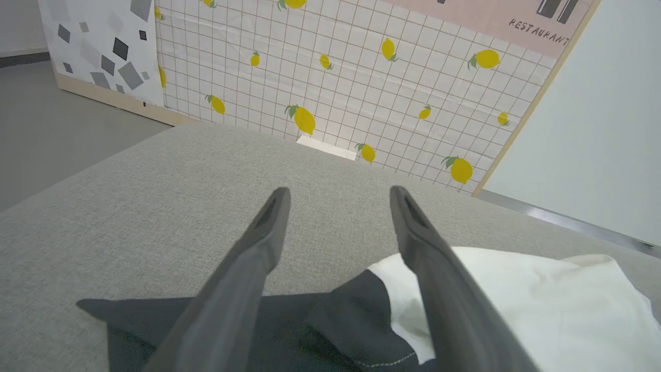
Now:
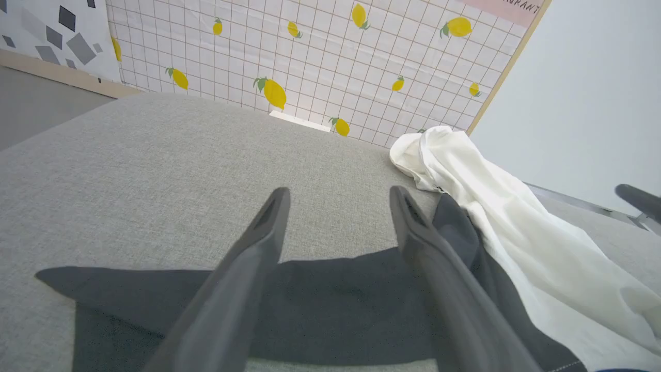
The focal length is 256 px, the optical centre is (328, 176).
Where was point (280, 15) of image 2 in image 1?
[313, 48]
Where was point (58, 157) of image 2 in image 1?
[124, 185]
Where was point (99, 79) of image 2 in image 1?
[144, 103]
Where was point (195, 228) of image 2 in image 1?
hidden
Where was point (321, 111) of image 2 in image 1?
[348, 137]
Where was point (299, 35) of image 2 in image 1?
[330, 66]
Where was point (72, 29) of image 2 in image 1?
[124, 58]
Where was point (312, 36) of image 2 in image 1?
[343, 67]
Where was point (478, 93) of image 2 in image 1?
[507, 122]
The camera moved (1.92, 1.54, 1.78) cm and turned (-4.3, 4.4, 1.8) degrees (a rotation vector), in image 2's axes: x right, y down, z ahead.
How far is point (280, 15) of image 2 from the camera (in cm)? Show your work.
Match in image 1: (313, 48)
Lens distortion: small
Corrected for the turn = (313, 48) rotated by (4.3, -4.4, -1.8) degrees = (288, 23)
Shift in x = 288 - 280 = 8 px, too small to triangulate
Depth by eye ≈ 70.8 cm
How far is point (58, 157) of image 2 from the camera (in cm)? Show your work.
Match in image 1: (124, 185)
Lens distortion: too large to triangulate
Depth by eye ≈ 22.8 cm
